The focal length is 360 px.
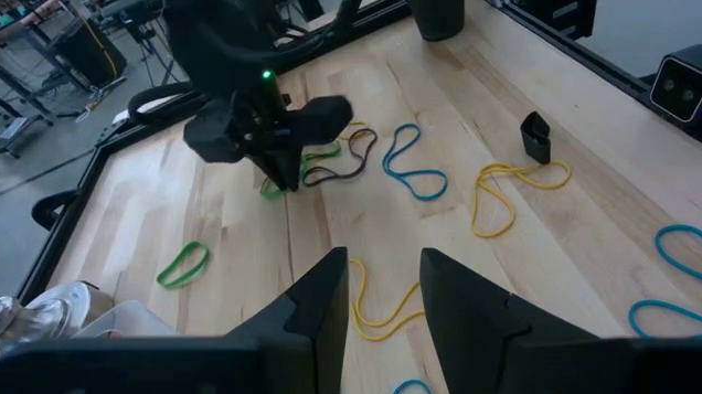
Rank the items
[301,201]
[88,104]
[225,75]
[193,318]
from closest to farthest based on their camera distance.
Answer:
[225,75] → [193,318] → [301,201] → [88,104]

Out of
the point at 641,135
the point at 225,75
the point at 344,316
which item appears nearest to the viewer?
the point at 344,316

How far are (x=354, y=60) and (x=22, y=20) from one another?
444.1cm

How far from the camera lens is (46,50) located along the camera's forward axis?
3483 mm

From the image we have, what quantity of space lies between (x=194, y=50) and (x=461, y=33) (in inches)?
15.65

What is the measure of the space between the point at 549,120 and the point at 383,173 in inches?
6.85

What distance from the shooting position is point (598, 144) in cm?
31.6

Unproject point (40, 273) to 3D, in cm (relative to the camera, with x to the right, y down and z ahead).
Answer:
(-42.4, 10.4, 48.3)

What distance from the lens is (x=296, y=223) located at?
0.39 metres

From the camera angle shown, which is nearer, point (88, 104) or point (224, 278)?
point (224, 278)

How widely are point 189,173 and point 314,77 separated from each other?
0.817 feet

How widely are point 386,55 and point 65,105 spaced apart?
4.45m

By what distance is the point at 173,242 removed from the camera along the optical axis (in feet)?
1.45

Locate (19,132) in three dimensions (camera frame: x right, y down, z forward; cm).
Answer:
(-331.3, -63.9, 356.0)

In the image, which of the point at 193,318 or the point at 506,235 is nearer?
the point at 506,235

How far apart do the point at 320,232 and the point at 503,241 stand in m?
0.17

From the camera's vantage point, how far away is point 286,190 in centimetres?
43.0

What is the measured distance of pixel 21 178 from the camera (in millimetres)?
3092

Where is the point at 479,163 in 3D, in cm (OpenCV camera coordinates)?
(12.6, -3.2, 35.0)

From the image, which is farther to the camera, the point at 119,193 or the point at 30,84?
the point at 30,84

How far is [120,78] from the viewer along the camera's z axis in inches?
147.92

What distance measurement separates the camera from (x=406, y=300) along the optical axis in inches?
11.30

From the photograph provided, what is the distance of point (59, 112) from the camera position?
3.68m
